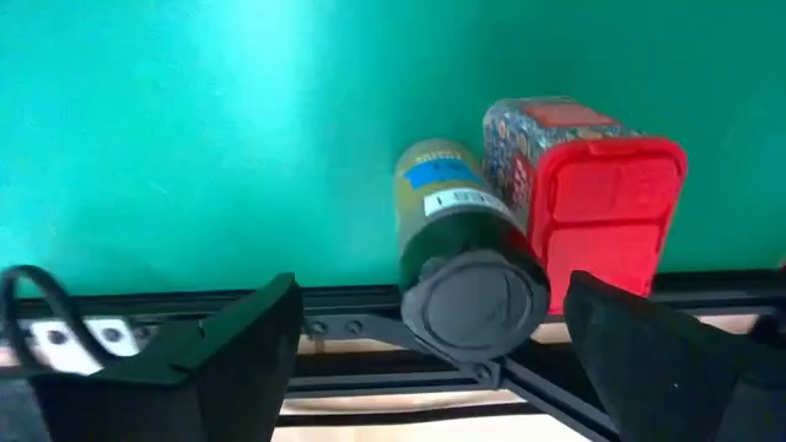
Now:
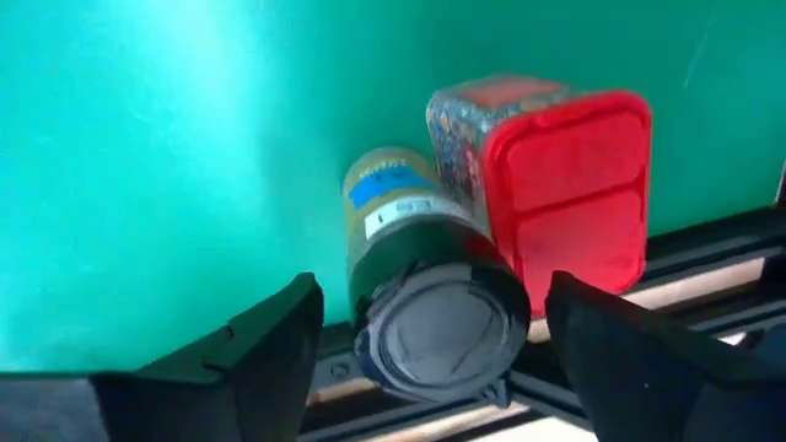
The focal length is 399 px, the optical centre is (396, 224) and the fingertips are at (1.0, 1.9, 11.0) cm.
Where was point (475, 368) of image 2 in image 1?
[492, 340]
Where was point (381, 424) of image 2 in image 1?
[369, 385]
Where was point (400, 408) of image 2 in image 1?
[393, 374]
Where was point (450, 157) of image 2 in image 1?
[498, 161]
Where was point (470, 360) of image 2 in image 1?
[490, 332]
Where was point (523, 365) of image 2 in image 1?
[520, 356]
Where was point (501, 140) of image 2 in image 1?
[556, 159]
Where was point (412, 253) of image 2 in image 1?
[462, 236]
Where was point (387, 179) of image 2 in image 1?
[444, 169]
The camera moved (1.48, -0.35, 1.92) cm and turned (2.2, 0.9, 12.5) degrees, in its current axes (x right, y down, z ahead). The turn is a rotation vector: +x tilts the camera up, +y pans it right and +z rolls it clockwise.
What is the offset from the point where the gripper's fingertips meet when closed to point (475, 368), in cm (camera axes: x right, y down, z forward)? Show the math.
Same point in image 1: (492, 340)
Lens distortion: small
Without the rotation = (492, 340) rotated by (-2.2, -0.9, -12.5) degrees = (511, 333)
Shift in x = 511 - 475 = 36 px
Pixels from centre = 511 - 396 = 115 px
Depth = (focal length * move right - pixels from centre * move ahead) / shift = (399 * 1.48 - 115 * 1.92) / 36 = (590.52 - 220.8) / 36 = 369.72 / 36 = 10.3 cm
Right of the camera = (x - centre x) * depth / focal length = (475 - 396) * 10.3 / 399 = 2.0 cm
Down from the camera = (y - centre y) * depth / focal length = (368 - 224) * 10.3 / 399 = 3.7 cm
Offset = (right, down, depth) - fingertips = (2.0, 3.7, 10.3) - (1.0, 1.9, 11.0) = (1.0, 1.8, -0.7) cm
Between the fingers? maybe
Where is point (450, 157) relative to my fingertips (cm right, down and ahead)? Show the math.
Same point in image 1: (498, 161)
Lens distortion: small
Without the rotation = (498, 161) rotated by (-2.2, -0.9, -12.5) degrees = (477, 157)
Shift in x = 477 - 450 = 27 px
Pixels from centre = 477 - 396 = 81 px
Depth = (focal length * move right - pixels from centre * move ahead) / shift = (399 * 1.48 - 81 * 1.92) / 27 = (590.52 - 155.52) / 27 = 435 / 27 = 16.1 cm
Right of the camera = (x - centre x) * depth / focal length = (450 - 396) * 16.1 / 399 = 2.2 cm
Down from the camera = (y - centre y) * depth / focal length = (157 - 224) * 16.1 / 399 = -2.7 cm
Offset = (right, down, depth) - fingertips = (2.2, -2.7, 16.1) - (1.0, 1.9, 11.0) = (1.2, -4.6, 5.1) cm
Between the fingers? no
